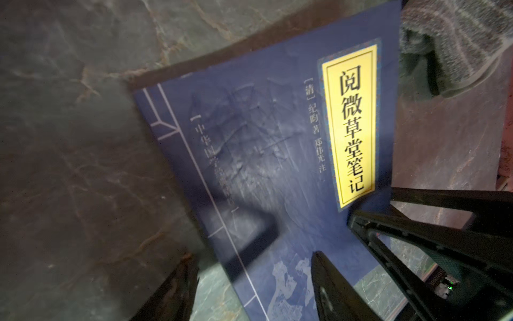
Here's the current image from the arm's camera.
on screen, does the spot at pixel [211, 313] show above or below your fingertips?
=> Below
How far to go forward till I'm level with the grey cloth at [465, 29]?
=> 9.3 cm
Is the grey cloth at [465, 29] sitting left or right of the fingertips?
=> Right
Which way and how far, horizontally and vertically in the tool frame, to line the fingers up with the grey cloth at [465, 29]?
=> 15.3 cm right, 10.8 cm up
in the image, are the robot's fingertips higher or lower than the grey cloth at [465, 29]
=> Lower
